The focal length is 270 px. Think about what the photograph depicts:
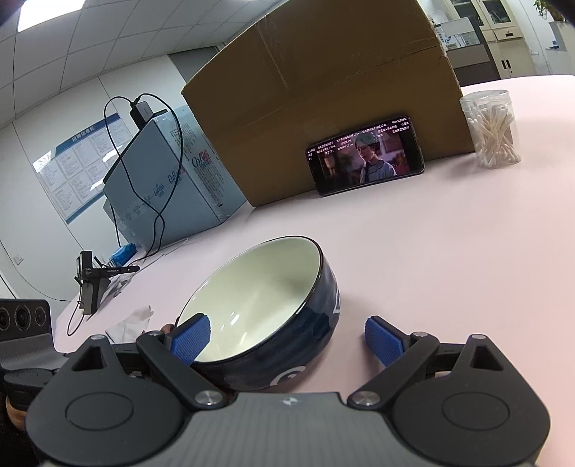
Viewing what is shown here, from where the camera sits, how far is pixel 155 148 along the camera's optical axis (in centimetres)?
52.3

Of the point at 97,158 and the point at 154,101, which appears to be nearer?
the point at 97,158

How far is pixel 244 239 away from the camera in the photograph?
44.3 cm

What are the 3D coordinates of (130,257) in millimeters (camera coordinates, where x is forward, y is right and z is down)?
(1047, -700, 9)

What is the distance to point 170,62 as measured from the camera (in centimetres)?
305.7

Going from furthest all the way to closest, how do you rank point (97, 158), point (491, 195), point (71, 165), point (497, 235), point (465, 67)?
point (97, 158), point (71, 165), point (465, 67), point (491, 195), point (497, 235)

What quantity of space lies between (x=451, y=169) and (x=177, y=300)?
0.426 meters

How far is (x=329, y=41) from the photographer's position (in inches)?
10.81

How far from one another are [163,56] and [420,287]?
459.2cm

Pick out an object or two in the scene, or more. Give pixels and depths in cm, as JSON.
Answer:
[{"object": "bowl", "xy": [259, 309], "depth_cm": 20.2}]

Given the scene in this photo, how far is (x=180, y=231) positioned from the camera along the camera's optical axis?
2.285 feet

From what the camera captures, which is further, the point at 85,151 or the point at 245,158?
the point at 85,151

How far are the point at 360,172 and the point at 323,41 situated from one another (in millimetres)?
201

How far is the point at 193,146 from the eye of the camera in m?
0.547

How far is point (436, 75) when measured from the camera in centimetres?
24.1

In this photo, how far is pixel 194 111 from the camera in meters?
0.452

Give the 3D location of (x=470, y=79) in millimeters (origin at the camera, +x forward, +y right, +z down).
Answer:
(1399, 1431, -1381)

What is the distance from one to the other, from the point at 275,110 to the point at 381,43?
0.653 feet
